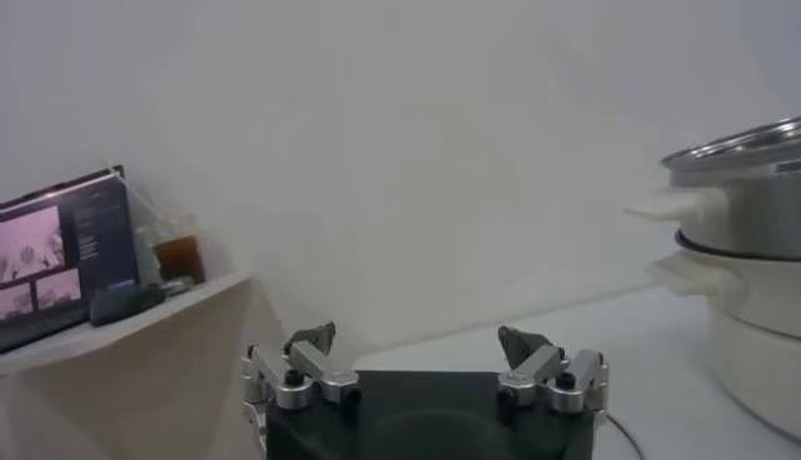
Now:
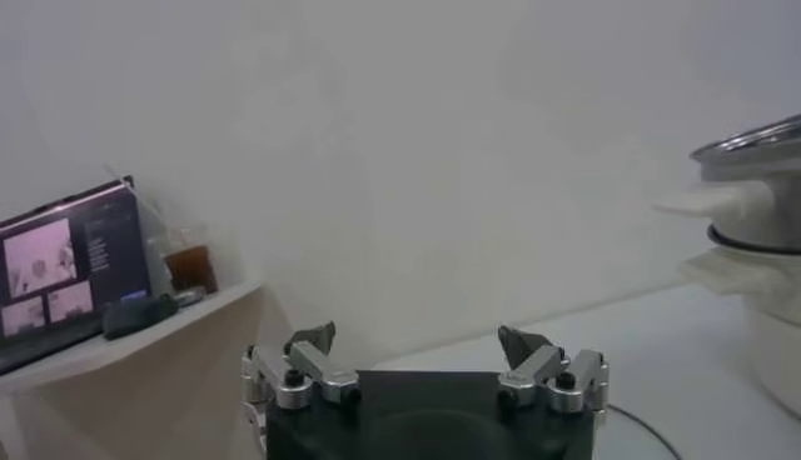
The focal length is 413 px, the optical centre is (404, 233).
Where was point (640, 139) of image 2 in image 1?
[622, 143]
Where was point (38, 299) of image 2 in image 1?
[25, 285]
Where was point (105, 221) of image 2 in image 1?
[95, 210]
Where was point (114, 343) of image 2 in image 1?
[100, 329]
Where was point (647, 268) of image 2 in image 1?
[626, 269]
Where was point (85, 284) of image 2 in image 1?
[74, 272]
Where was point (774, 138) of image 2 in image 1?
[739, 147]
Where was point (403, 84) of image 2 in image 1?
[393, 82]
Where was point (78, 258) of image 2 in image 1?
[67, 245]
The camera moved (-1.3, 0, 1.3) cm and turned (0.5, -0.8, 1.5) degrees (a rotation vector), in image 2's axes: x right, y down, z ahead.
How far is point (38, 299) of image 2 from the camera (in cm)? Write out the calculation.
In image 1: (25, 285)
Lens distortion: small
With the camera's turn undone = (25, 285) rotated by (-0.5, 0.8, -1.5) degrees = (37, 298)
Disparity in x = 37 - 38 = -1 px, too small to triangulate
Depth by eye: about 77.3 cm
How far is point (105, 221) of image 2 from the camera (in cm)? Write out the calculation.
In image 1: (95, 210)
Lens distortion: small
With the camera's turn undone = (95, 210) rotated by (-0.5, 0.8, -1.5) degrees = (104, 222)
Disparity in x = 104 - 105 = -1 px, too small to triangulate
Depth by eye: about 75.8 cm
